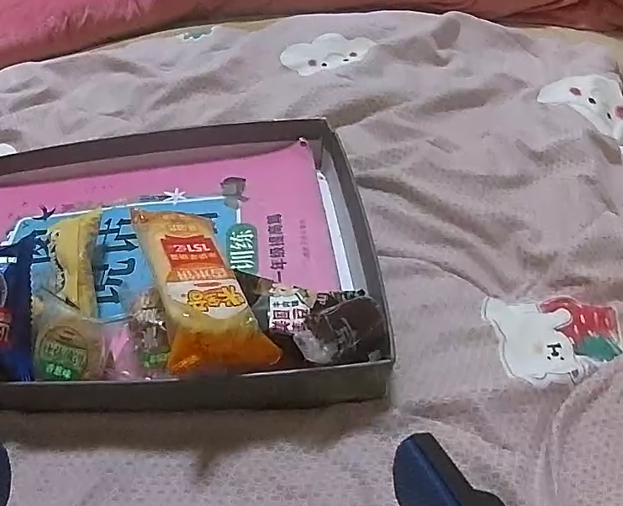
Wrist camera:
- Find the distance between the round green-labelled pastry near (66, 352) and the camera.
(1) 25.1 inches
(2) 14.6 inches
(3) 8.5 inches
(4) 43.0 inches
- 3
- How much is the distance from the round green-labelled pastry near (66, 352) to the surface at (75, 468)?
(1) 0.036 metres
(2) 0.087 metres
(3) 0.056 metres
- 3
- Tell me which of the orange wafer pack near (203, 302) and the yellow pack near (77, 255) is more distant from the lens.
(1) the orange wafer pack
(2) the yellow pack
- 2
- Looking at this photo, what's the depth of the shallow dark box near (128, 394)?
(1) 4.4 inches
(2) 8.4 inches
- 2
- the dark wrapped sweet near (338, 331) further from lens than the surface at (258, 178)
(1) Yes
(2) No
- 2
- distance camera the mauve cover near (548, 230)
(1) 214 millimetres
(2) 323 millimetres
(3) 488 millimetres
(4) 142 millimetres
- 2
